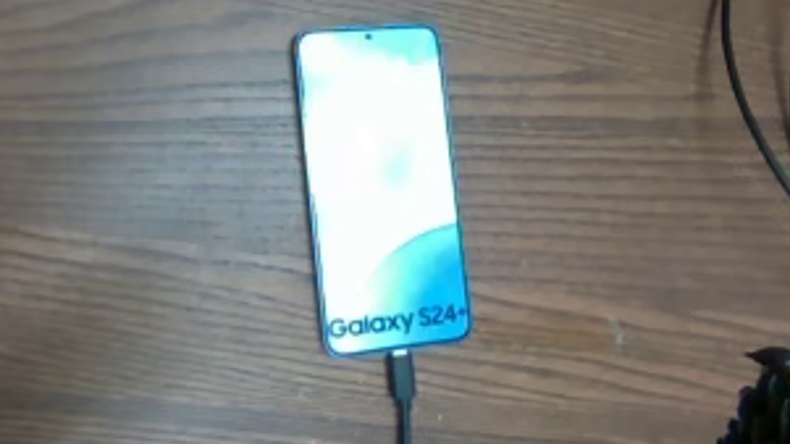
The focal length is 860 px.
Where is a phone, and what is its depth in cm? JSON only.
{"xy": [366, 66], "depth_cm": 42.1}
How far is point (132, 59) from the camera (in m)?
0.407
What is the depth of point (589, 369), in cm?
43.7
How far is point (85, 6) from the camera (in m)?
0.406
